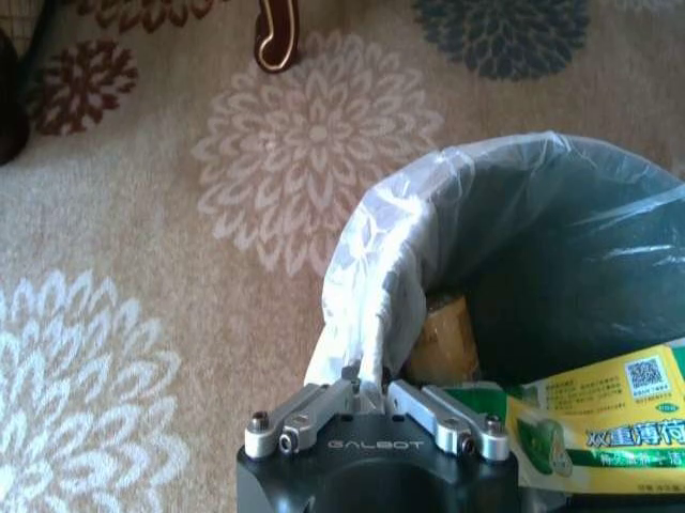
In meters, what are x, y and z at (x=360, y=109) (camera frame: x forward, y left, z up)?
(0.697, -0.027, 0.224)

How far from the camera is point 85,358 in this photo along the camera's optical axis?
517 mm

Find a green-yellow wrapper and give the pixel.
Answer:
(599, 430)

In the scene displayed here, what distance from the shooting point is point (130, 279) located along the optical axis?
56.8 cm

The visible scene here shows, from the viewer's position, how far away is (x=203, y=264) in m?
0.576

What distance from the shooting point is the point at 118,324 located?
21.15 inches

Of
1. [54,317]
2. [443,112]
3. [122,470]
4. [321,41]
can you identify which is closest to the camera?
[122,470]

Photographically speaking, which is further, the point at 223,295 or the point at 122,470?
the point at 223,295

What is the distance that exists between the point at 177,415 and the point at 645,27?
106.1 centimetres

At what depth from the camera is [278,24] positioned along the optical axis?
0.710 meters

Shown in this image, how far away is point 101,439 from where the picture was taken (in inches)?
18.72

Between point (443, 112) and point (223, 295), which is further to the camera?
point (443, 112)

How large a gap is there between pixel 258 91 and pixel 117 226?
332 mm

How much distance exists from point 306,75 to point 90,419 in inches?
23.41

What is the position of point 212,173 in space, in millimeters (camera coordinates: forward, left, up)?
(650, 250, 119)

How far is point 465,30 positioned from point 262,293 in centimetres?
61.4

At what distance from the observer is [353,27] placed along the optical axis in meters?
0.789

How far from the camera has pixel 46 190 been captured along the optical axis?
0.641 m
